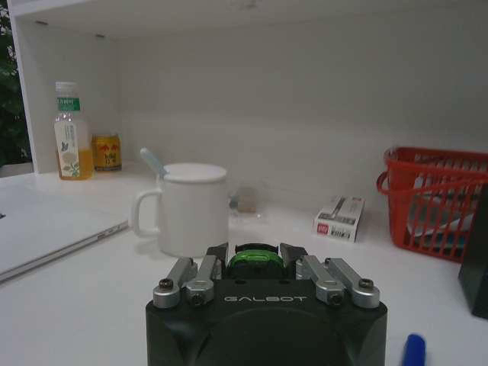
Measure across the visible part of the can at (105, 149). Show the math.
Physical span ~ 8.8 cm
Opposite edges: (105, 134), (107, 171)
Span in pixels = sqrt((107 - 105)**2 + (171 - 134)**2) = 37 px
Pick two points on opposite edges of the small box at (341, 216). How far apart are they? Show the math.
Physical span ~ 5.6 cm
Opposite edges: (319, 212), (358, 220)
Span in pixels = sqrt((358 - 319)**2 + (220 - 212)**2) = 40 px
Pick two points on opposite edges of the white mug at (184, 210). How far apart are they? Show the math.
Physical span ~ 11.0 cm
Opposite edges: (131, 210), (227, 210)
Span in pixels = 227 - 131 = 96 px
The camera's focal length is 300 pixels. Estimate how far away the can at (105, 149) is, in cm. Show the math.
Depth = focal length * physical span / span in pixels = 300 * 8.8 / 37 = 71.4 cm
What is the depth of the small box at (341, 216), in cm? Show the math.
Depth = focal length * physical span / span in pixels = 300 * 5.6 / 40 = 42.0 cm
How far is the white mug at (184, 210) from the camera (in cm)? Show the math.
Depth = focal length * physical span / span in pixels = 300 * 11.0 / 96 = 34.4 cm
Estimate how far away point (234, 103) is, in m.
0.650
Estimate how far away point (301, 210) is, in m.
0.519
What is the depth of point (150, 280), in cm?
30.2
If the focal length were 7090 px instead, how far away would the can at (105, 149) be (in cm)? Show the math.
Depth = focal length * physical span / span in pixels = 7090 * 8.8 / 37 = 1686.3 cm
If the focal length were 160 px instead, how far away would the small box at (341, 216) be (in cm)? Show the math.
Depth = focal length * physical span / span in pixels = 160 * 5.6 / 40 = 22.4 cm
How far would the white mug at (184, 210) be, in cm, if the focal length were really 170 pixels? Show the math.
Depth = focal length * physical span / span in pixels = 170 * 11.0 / 96 = 19.5 cm
